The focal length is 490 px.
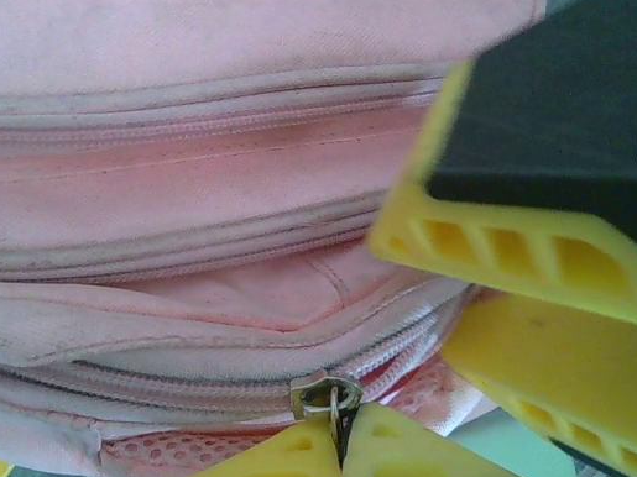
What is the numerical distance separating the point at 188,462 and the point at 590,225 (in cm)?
9.3

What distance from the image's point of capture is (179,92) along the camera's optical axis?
115 millimetres

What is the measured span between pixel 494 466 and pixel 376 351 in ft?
0.128

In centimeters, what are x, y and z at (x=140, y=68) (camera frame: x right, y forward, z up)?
(-4.1, 11.5, 3.9)

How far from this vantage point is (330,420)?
8.4 cm

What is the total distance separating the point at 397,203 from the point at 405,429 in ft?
0.125

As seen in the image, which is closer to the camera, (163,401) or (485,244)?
(485,244)

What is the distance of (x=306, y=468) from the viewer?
7.0 cm

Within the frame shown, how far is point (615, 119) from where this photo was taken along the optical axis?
59mm

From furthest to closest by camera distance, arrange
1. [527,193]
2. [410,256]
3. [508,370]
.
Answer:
[508,370], [410,256], [527,193]

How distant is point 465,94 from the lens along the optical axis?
0.273 feet

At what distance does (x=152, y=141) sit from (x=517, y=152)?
8.4 cm

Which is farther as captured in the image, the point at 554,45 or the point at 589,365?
the point at 589,365

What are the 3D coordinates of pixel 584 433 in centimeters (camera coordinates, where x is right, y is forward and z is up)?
(5.9, 10.3, -4.3)

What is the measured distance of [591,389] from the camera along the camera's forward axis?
10.2cm

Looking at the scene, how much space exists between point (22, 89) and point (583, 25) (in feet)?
0.362

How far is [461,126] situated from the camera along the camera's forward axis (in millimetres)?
77

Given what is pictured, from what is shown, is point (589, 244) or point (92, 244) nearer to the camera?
point (589, 244)

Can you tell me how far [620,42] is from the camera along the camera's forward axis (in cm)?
6.9

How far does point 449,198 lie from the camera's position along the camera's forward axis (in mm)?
72

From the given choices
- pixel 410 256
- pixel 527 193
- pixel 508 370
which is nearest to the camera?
pixel 527 193

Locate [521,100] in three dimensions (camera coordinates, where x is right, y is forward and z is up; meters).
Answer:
(0.031, 0.073, 0.021)

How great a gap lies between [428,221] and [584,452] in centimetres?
7.1
